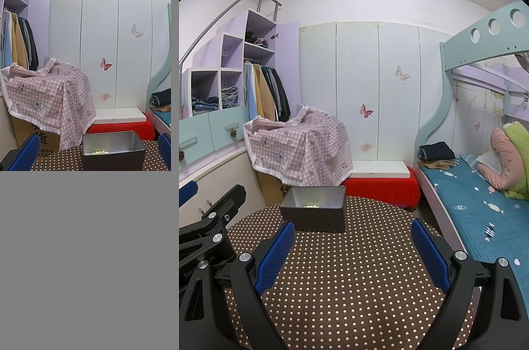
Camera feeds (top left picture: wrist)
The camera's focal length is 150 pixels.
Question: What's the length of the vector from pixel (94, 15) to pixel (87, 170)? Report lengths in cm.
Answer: roughly 154.9 cm

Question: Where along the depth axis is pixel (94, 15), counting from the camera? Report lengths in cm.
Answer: roughly 150.5 cm

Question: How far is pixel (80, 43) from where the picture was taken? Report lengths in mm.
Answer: roughly 1571 mm

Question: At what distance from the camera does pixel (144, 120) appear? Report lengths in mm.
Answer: roughly 1358 mm

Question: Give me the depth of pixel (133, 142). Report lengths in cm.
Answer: roughly 37.4 cm

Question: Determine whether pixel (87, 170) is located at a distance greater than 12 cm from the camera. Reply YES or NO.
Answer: YES

